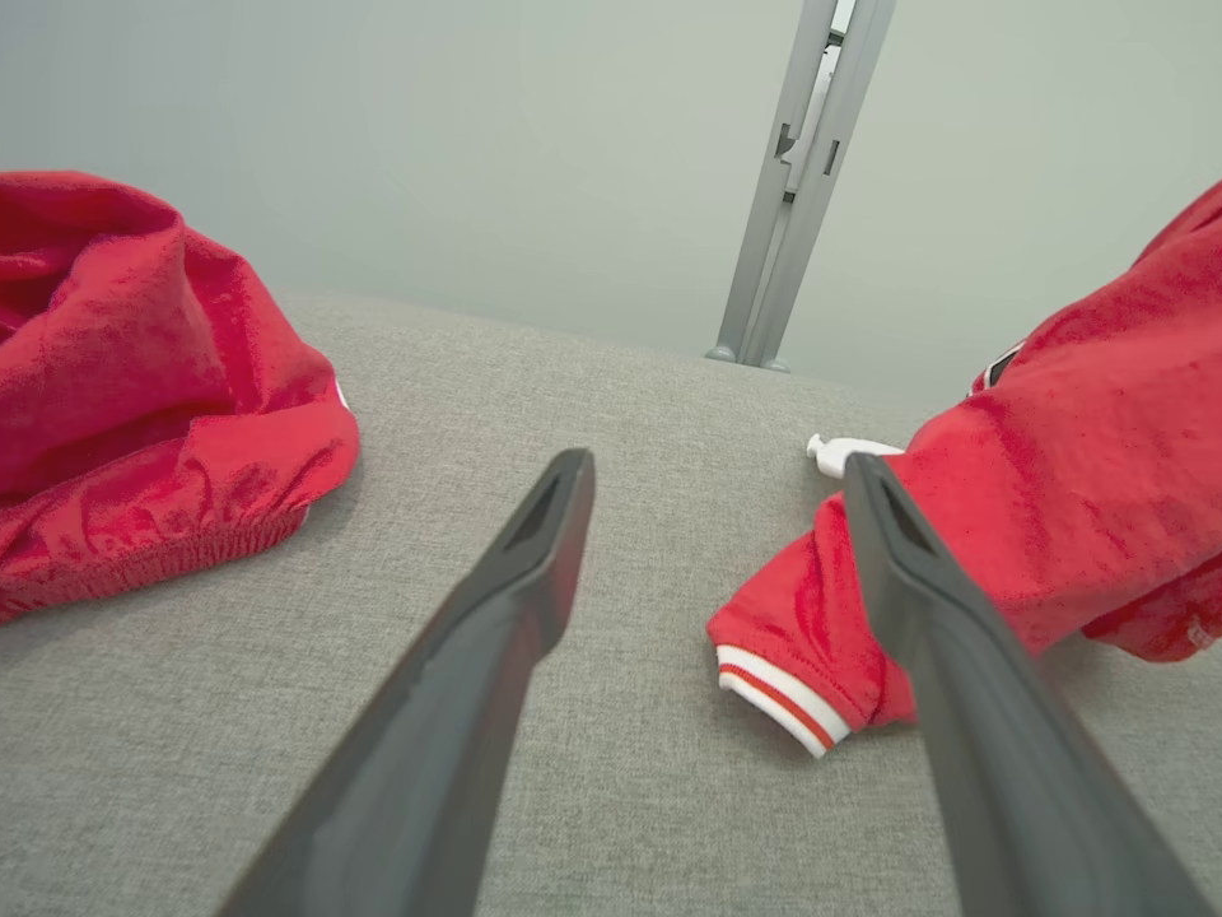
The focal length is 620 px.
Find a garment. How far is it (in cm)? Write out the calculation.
Pixel: (124, 431)
Edges: (121, 186), (121, 590)
Apparent size = 590 - 186 = 404 px
Actual size ≈ 12.6 cm
Distance = focal length · actual size / apparent size = 620 · 12.6 / 404 = 19.3 cm
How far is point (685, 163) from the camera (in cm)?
66.7
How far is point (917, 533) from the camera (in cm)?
8.6
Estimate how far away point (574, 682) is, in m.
0.209
